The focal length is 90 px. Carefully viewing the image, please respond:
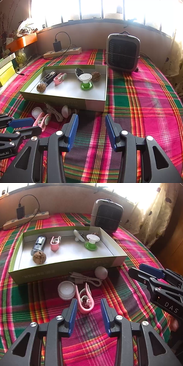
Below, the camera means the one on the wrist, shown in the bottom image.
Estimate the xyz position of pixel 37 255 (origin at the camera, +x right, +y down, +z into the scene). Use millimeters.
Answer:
(-102, -38, 141)

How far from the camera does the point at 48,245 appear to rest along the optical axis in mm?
201

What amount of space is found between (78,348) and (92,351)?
2.1 centimetres

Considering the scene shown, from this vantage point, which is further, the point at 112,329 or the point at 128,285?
the point at 128,285

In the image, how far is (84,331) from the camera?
0.11 metres

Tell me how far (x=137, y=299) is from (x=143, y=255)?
22.3 cm

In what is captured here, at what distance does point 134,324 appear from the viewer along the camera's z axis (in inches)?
2.71

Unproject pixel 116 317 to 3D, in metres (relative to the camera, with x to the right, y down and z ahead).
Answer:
(0.024, 0.041, 0.075)

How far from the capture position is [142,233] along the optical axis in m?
0.68

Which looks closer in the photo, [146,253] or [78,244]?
[78,244]

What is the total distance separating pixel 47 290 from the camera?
0.438 ft

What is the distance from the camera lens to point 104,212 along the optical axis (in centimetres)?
26.2

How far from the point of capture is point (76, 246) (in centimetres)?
22.2

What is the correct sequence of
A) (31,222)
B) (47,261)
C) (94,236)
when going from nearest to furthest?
(47,261) < (94,236) < (31,222)

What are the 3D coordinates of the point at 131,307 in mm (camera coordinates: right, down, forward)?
(81, 64, 153)

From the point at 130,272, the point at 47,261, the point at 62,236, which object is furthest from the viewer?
the point at 62,236

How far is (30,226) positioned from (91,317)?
1.288 feet

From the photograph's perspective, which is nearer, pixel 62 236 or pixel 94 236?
pixel 94 236

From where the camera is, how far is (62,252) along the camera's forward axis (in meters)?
0.20

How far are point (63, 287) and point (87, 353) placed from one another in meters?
0.11

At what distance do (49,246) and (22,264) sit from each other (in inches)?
3.32

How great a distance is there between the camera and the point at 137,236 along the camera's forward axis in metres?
0.70

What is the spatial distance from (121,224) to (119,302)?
2.526 feet
